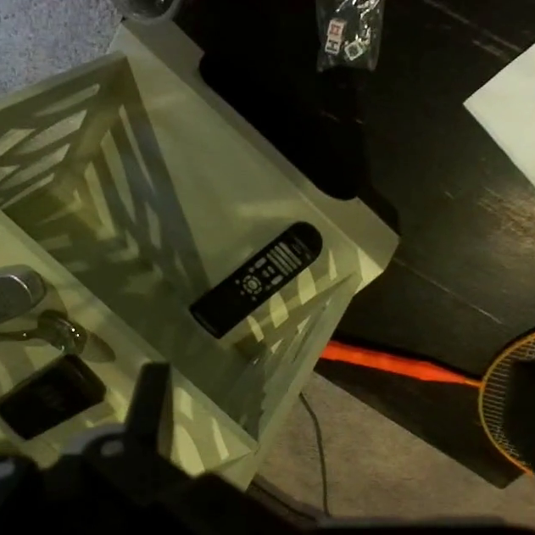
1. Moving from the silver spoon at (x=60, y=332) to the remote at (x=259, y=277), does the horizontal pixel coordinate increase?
Yes.
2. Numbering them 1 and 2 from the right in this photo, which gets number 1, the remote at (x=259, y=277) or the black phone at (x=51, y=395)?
The remote.
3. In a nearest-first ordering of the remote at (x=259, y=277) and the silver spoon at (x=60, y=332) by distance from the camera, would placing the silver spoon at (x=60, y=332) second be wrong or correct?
Wrong.
